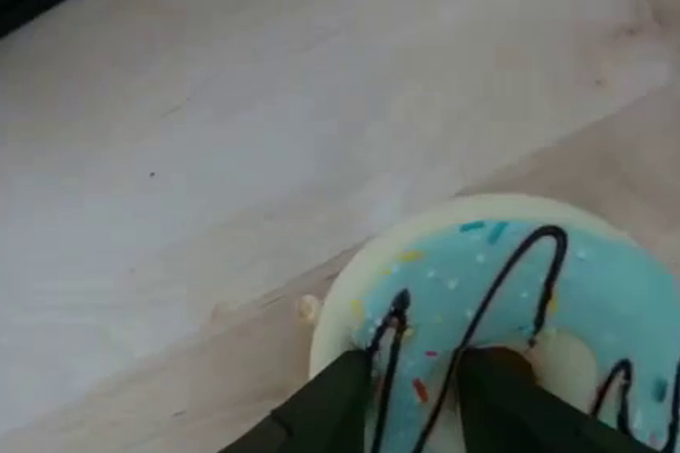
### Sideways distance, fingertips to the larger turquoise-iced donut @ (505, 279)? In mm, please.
16 millimeters right

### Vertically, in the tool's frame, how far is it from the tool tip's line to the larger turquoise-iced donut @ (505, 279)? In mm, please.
22 millimeters up

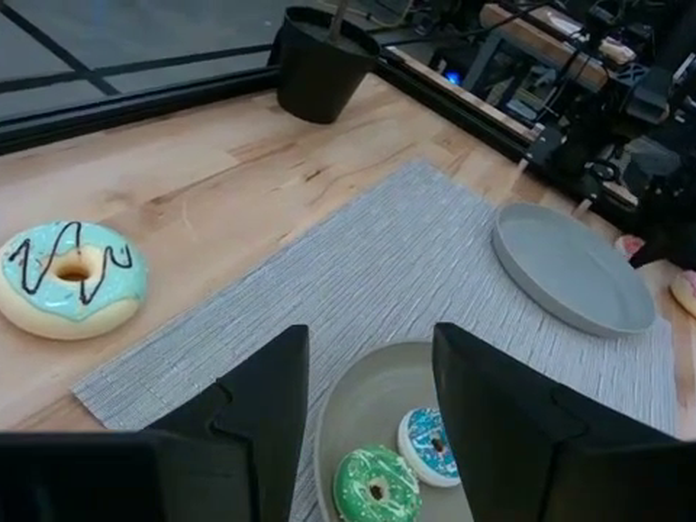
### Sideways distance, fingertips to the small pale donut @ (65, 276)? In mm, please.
173 millimeters left

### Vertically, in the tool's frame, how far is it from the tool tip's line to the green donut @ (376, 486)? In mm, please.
145 millimeters down

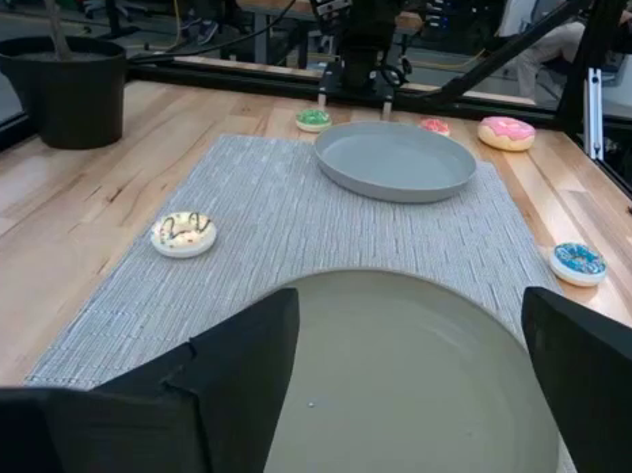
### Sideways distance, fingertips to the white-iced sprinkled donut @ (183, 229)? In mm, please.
166 millimeters left

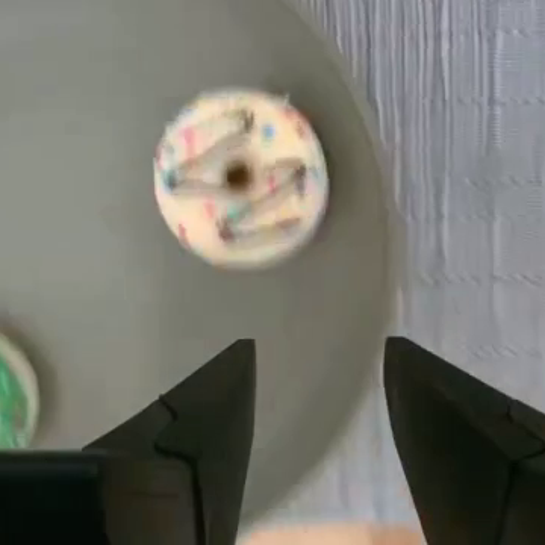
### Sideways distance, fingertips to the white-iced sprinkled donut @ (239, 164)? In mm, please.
21 millimeters left

